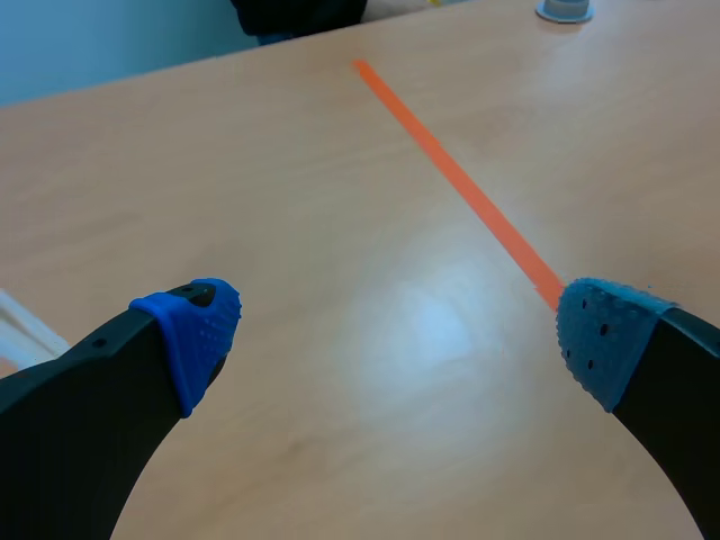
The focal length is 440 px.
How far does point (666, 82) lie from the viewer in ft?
1.552

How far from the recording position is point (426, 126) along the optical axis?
1.464 feet

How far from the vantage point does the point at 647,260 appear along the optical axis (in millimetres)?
337

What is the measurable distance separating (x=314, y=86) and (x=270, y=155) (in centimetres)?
12.6

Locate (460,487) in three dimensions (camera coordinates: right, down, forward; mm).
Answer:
(55, 120, 252)

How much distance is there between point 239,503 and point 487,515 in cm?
14.0

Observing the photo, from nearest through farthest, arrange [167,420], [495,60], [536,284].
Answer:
[167,420] → [536,284] → [495,60]

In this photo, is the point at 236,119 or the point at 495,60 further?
the point at 495,60

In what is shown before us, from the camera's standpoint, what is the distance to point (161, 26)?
847 mm

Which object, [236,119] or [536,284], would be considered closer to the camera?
[536,284]

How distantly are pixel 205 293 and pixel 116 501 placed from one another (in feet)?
0.142

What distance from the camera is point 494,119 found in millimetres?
449

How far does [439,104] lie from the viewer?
46.9 cm

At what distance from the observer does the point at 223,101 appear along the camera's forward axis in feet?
1.600

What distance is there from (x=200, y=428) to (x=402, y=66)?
0.443m

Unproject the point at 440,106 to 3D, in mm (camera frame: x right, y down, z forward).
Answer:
(81, -182, 466)

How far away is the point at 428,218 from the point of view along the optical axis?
0.373 metres

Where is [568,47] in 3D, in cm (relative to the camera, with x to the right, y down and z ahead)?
(24.6, -27.7, 52.5)

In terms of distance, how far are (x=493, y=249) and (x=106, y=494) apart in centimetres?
31.8

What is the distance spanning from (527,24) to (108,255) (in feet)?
1.834

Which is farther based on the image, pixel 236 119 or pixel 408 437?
pixel 236 119

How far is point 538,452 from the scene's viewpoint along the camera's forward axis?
10.25 inches

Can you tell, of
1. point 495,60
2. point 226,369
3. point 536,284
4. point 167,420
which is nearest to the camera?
point 167,420
